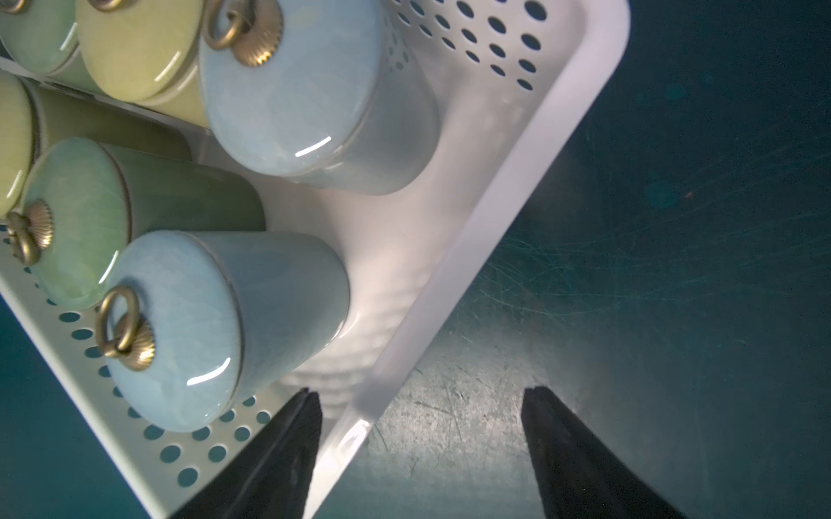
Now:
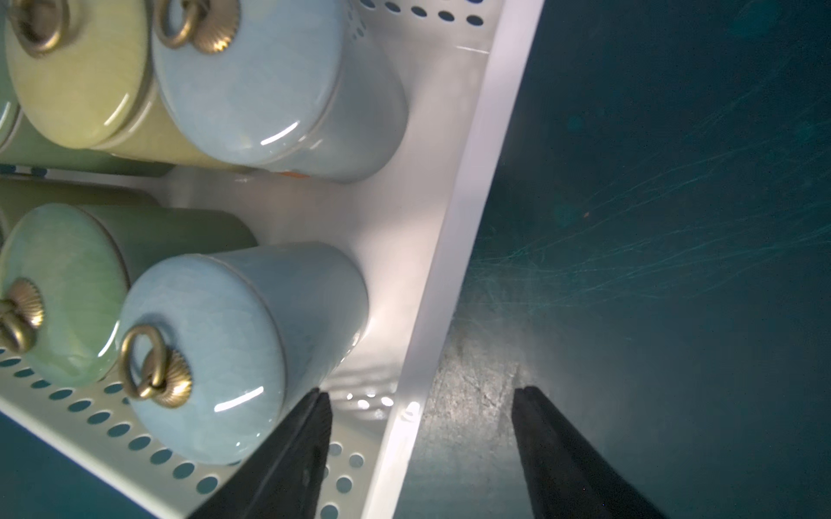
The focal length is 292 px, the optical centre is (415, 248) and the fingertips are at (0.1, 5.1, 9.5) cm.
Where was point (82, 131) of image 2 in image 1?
[128, 84]
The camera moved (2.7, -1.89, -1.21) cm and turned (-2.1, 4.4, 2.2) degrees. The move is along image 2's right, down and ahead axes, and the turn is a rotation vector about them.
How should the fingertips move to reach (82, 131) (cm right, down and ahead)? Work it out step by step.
Same point in image 1: (128, 84)
Lens distortion: small
With the camera's turn undone = (128, 84) rotated by (2.1, -4.4, -2.2) degrees = (66, 67)
Shift in y = 67 − 131 = -64 px
Pixels from centre = 67 − 248 = -181 px
Depth = (focal length × move down − pixels from centre × move ahead) ÷ shift = (292 × (-1.89) − (-181) × (-1.21)) ÷ (-64) = (-551.88 − 219.01) ÷ (-64) = -770.89 ÷ (-64) = 12.0 cm
Right of the camera ≈ -13.8 cm
Down from the camera ≈ -4.5 cm
Offset = (right, down, depth) − fingertips = (-13.8, -4.5, 12.0) − (0.1, 5.1, 9.5) = (-13.9, -9.6, 2.5) cm
Between the fingers? no
